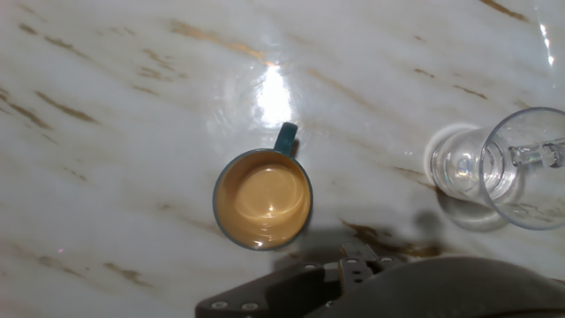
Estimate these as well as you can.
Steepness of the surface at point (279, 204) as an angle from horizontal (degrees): 2°
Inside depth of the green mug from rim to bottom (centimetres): 10 cm
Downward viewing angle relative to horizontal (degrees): 89°
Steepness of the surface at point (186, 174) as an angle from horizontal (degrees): 0°
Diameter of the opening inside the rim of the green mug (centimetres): 8 cm
